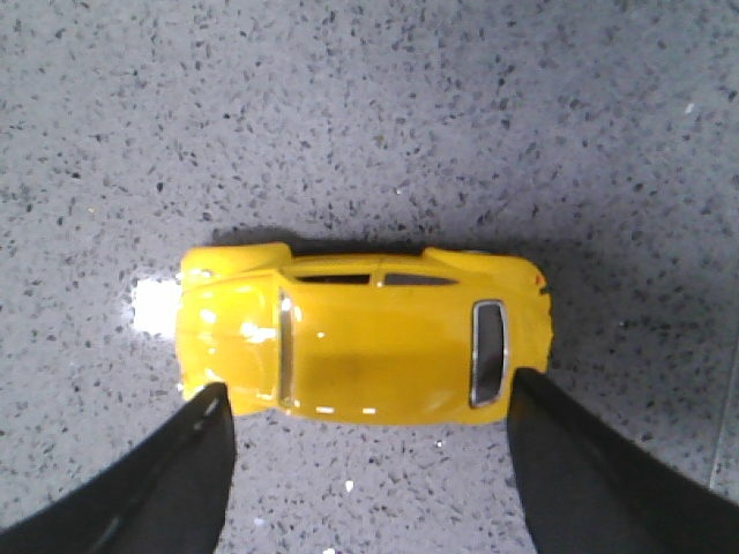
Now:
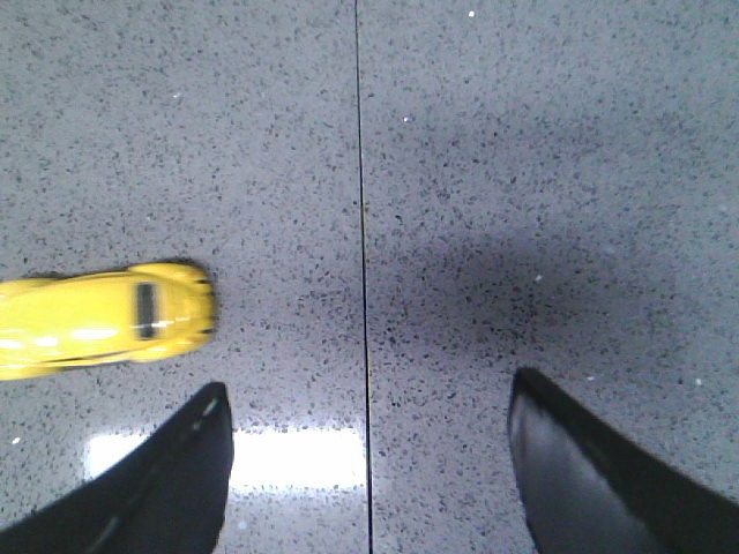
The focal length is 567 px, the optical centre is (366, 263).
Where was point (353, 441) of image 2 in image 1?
out of view
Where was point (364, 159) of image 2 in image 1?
out of view
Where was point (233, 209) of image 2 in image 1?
[528, 148]
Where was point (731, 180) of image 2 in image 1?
out of view
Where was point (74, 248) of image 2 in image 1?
[242, 177]
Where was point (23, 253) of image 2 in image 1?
[156, 172]
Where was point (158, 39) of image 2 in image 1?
out of view
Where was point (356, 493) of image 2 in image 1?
out of view
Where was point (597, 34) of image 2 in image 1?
out of view
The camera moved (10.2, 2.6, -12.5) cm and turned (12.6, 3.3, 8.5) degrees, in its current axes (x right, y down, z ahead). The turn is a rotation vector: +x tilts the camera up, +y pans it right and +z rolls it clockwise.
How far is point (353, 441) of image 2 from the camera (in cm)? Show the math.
Match in image 1: out of view, so can't triangulate
Depth ~ 28.0 cm
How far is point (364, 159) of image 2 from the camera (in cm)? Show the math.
Match in image 1: out of view, so can't triangulate
Depth ~ 29.6 cm
